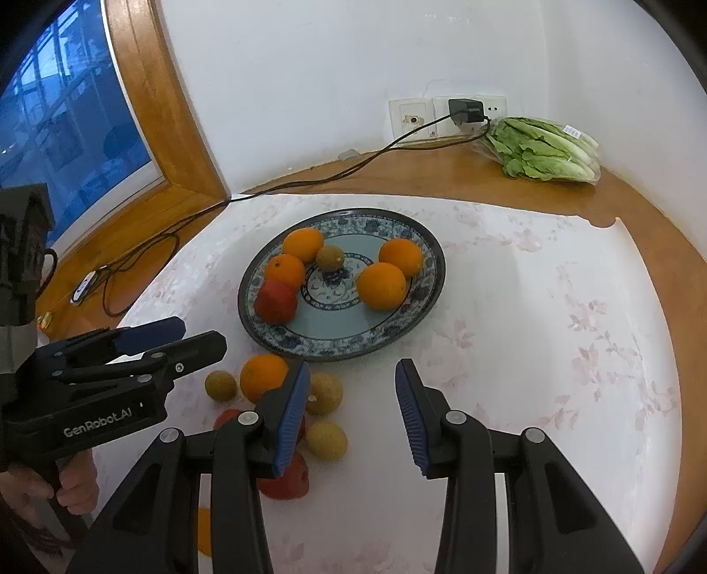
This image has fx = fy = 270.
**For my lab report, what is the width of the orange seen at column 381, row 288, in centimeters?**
3.5 cm

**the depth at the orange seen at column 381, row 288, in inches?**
7.2 in

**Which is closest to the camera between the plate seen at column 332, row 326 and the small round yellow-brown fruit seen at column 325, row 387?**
the small round yellow-brown fruit

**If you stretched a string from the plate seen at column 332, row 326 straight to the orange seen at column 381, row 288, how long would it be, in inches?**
1.9 in

